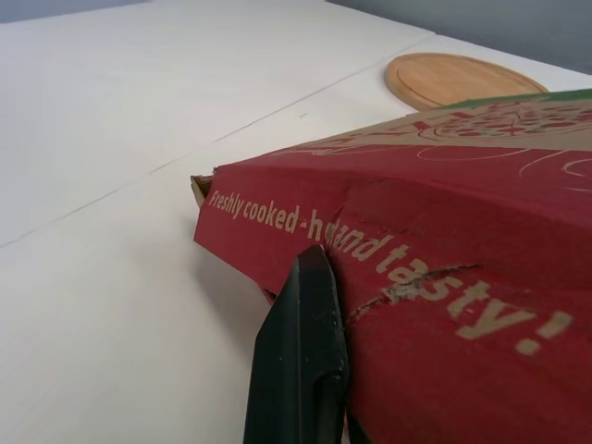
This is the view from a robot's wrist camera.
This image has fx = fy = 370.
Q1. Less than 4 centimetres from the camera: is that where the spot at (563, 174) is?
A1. no

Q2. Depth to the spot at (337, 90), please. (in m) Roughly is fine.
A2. 0.41 metres

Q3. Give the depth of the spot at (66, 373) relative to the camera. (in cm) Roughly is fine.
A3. 15 centimetres

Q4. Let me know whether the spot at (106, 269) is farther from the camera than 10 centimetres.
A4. yes

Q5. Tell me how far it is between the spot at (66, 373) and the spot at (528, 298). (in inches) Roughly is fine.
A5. 7 inches

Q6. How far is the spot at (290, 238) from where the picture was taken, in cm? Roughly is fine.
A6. 12 centimetres

